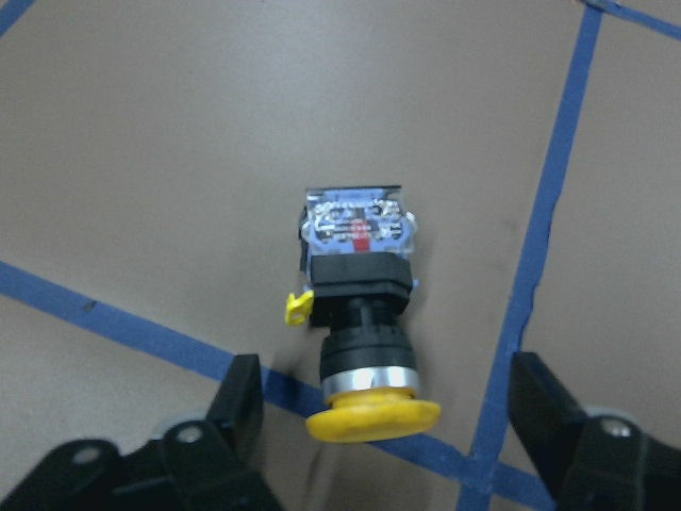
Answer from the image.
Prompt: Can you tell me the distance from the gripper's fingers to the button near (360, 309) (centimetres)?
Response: around 2.6 centimetres

